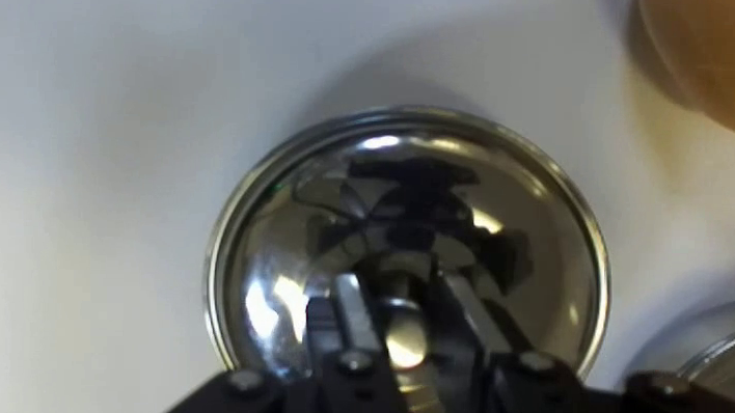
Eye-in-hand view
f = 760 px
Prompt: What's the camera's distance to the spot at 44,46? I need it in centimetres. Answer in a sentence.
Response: The depth of the spot at 44,46 is 18.1 centimeters.

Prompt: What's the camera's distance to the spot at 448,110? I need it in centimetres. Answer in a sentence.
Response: The depth of the spot at 448,110 is 18.7 centimeters.

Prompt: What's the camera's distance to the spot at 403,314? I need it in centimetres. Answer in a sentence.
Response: The depth of the spot at 403,314 is 17.5 centimeters.

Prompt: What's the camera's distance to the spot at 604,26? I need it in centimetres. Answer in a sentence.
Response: The depth of the spot at 604,26 is 19.6 centimeters.

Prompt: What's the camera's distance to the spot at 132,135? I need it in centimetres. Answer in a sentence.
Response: The depth of the spot at 132,135 is 18.9 centimeters.

